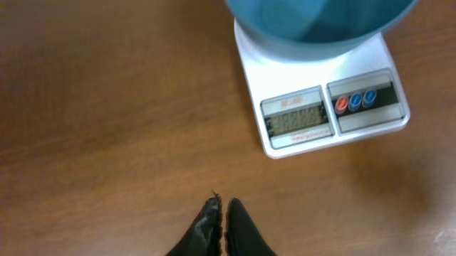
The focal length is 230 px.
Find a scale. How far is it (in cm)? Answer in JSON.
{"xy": [330, 102], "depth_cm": 24.8}
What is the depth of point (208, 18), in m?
0.31
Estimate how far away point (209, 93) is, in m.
0.29
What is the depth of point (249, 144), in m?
0.27
